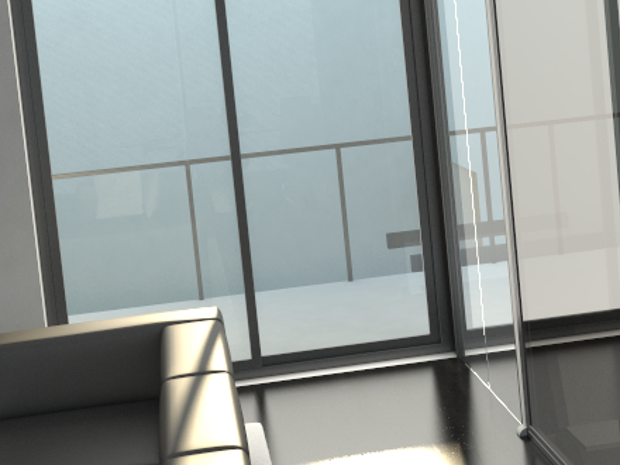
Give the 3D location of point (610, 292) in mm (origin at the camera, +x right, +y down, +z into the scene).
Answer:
(940, 186, 3915)

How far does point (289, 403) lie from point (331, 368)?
0.56m

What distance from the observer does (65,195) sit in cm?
615

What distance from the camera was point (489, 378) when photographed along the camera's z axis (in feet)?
19.0

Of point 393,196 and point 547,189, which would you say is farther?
point 393,196

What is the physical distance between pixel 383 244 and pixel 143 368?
6.20 ft

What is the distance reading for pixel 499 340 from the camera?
5501mm

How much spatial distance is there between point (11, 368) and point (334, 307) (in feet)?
6.69

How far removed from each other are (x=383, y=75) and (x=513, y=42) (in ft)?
5.50

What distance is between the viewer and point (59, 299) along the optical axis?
623 cm

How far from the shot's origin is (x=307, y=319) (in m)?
6.42

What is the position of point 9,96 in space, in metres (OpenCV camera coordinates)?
(-1.43, -0.65, 5.95)

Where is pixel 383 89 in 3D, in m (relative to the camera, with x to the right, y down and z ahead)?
(0.37, -0.72, 6.28)

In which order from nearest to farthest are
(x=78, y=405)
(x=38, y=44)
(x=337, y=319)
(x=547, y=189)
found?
1. (x=547, y=189)
2. (x=78, y=405)
3. (x=38, y=44)
4. (x=337, y=319)

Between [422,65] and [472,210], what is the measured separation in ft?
3.10

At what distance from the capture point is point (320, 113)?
626cm

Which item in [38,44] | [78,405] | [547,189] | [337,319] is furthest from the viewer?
[337,319]

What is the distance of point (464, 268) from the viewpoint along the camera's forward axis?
6022 millimetres

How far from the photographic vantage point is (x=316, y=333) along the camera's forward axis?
6433mm

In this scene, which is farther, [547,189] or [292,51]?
[292,51]

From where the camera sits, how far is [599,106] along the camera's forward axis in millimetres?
3783

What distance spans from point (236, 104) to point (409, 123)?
34.8 inches
